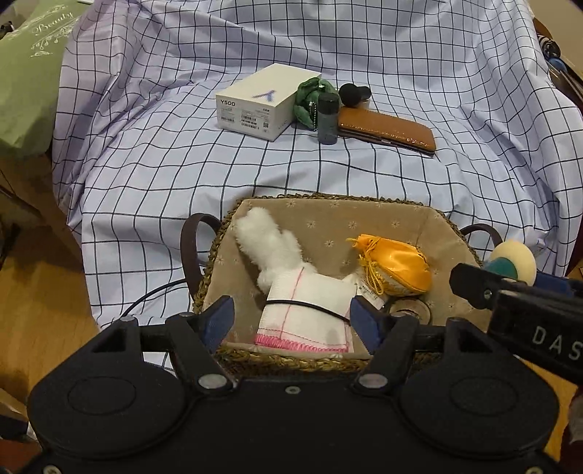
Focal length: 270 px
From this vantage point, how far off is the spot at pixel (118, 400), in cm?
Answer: 4.4 centimetres.
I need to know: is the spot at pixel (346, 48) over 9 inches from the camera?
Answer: Yep.
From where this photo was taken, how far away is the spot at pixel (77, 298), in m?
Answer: 0.794 metres.
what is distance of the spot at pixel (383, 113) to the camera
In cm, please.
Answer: 42.7 centimetres.
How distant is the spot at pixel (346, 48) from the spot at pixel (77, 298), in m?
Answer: 1.203 metres.
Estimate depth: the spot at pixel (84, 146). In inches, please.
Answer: 12.4 inches.
